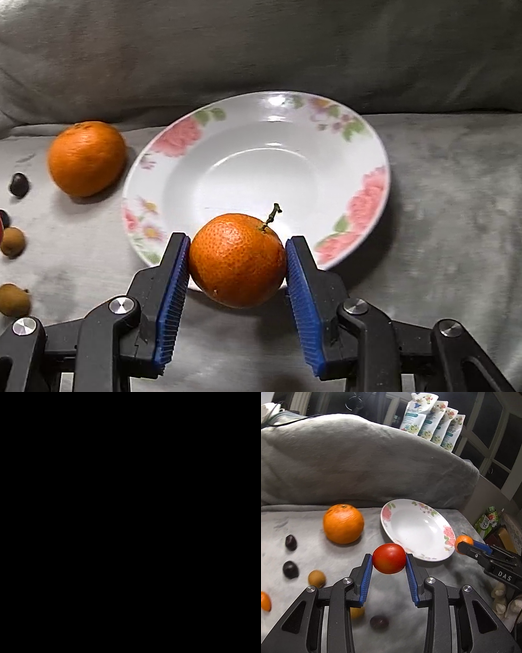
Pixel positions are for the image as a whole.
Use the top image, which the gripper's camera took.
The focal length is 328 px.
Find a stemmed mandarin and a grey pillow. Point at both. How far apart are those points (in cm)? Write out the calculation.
Stemmed mandarin: at (238, 267), depth: about 10.3 cm
Grey pillow: at (259, 11), depth: about 23.4 cm
Difference in the image plane: about 15.1 cm
Depth difference = 23.4 - 10.3 = 13.1 cm
Total distance = sqrt(difference in the image plane^2 + depth difference^2) = sqrt(15.1^2 + 13.1^2) = 20.0 cm
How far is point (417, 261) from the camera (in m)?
0.166
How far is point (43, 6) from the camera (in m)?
0.252
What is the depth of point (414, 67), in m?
0.234
